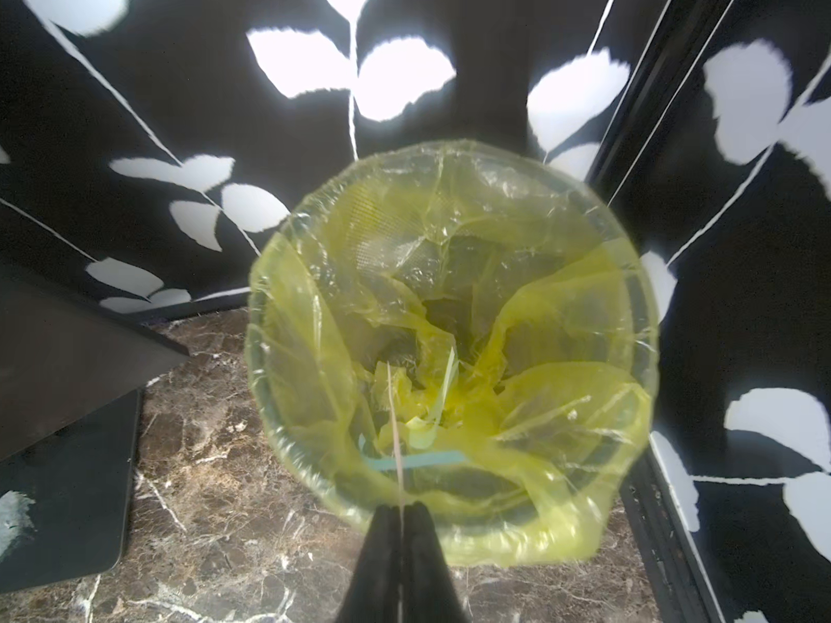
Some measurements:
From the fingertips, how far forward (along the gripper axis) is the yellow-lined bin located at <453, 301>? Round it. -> Roughly 27 centimetres ahead of the tips.
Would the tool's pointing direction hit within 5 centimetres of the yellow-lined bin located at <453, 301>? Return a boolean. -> False
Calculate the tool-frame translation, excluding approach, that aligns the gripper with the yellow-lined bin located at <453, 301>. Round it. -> Move the gripper 6 centimetres right and 6 centimetres down.
